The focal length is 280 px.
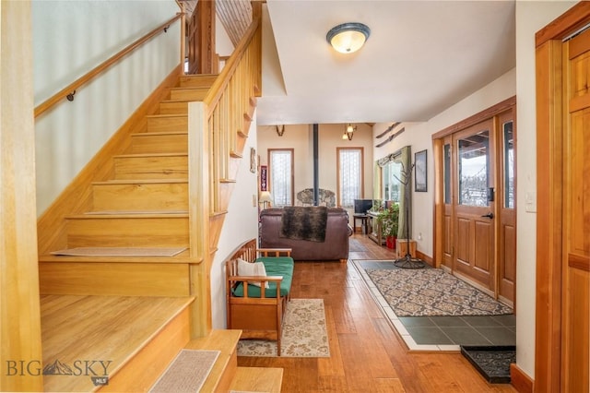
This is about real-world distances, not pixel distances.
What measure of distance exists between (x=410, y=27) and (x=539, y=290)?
186 cm

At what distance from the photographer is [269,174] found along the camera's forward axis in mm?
9234

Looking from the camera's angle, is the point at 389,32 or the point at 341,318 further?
the point at 341,318

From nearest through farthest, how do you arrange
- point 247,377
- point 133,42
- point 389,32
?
point 247,377 < point 389,32 < point 133,42

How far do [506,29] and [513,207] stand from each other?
5.52ft

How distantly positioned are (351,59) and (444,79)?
1.16m

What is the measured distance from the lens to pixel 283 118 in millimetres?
4672

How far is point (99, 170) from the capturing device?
2.01m

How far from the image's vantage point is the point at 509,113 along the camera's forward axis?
115 inches

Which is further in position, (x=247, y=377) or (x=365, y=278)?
(x=365, y=278)

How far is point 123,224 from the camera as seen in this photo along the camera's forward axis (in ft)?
5.36

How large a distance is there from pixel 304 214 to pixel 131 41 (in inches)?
131

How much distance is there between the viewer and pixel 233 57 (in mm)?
2111

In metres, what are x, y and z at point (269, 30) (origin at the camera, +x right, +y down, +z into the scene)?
(-0.28, -1.85, 3.16)

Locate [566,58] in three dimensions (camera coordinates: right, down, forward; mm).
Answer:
(1415, -718, 1474)

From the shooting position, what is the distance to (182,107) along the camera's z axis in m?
2.79

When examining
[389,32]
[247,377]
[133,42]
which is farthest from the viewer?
[133,42]

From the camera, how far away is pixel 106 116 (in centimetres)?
217

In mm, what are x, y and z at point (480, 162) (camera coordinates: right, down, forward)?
(2269, -411, 3453)

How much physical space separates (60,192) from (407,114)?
4.32m

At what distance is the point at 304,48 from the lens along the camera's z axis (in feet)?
7.63

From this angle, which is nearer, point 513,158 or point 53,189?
point 53,189

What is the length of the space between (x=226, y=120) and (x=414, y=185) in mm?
4336
